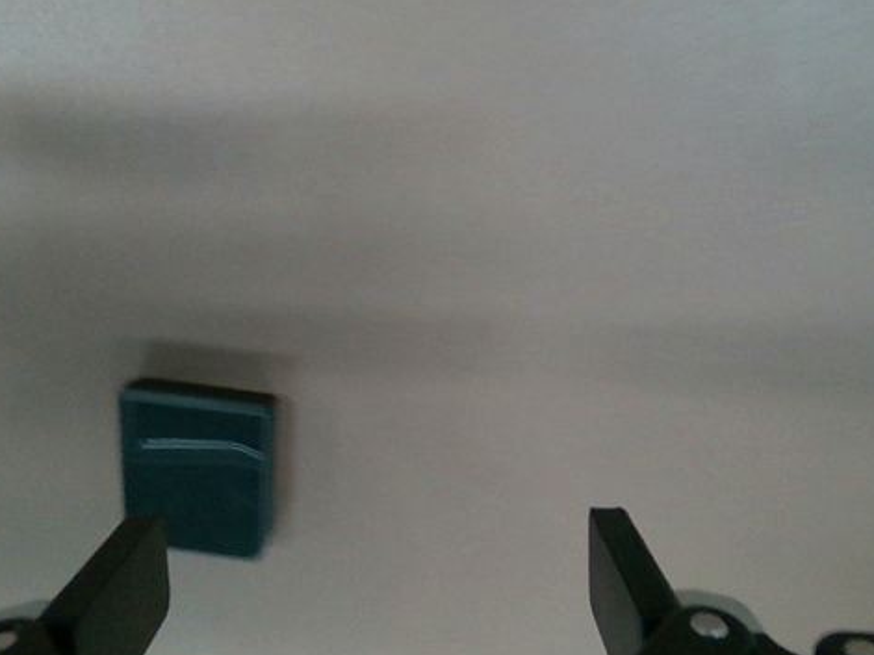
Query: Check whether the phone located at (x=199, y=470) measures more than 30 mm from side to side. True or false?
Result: true
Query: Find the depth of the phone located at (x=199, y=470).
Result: 13.1 in
